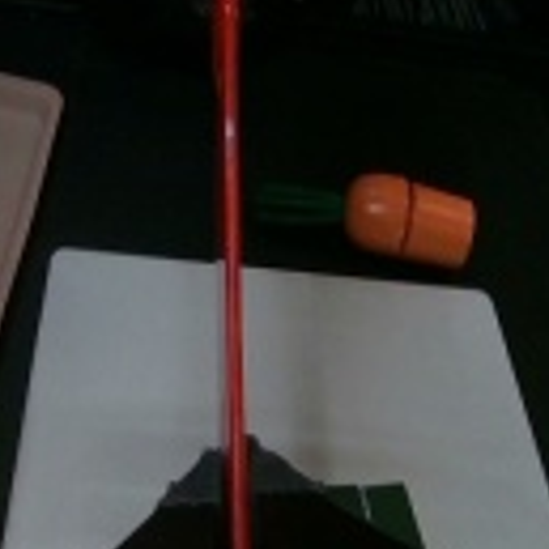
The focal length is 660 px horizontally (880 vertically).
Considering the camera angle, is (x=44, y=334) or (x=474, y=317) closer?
(x=44, y=334)

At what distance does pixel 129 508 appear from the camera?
0.878 ft

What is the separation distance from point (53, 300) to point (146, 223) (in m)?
0.067

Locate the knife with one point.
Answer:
[231, 214]

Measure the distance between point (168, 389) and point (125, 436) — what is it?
29 millimetres

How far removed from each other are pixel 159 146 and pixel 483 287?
0.656ft

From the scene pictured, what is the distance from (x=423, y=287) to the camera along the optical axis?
0.378m

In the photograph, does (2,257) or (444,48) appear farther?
(444,48)

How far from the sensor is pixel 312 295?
1.179 feet

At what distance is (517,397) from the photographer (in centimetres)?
34.5

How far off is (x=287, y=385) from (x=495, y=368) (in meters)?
0.113

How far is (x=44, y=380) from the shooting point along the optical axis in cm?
29.6

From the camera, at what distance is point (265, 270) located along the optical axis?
14.32 inches

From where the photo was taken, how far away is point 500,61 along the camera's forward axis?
536 millimetres

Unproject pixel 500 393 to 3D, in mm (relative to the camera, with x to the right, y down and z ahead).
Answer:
(114, 46, 344)

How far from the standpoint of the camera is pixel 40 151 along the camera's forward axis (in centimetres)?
37.9

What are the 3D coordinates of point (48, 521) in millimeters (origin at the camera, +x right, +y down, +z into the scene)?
(-93, 76, 257)

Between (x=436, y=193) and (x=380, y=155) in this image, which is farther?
(x=380, y=155)
